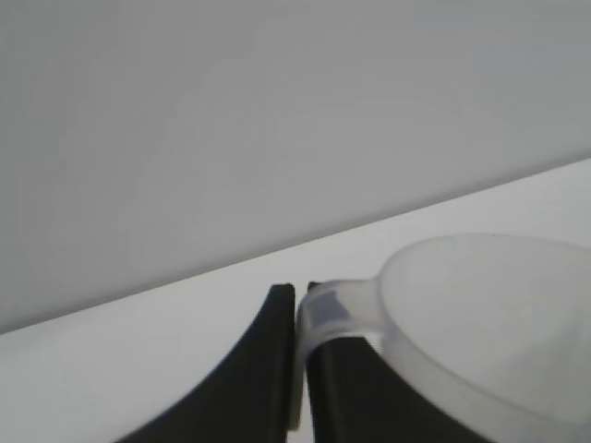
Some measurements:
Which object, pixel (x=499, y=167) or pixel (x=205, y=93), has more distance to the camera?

pixel (x=499, y=167)

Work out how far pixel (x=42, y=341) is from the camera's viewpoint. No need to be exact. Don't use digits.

three hundred sixty-six millimetres

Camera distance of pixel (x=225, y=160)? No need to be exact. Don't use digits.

three hundred seventy-eight millimetres

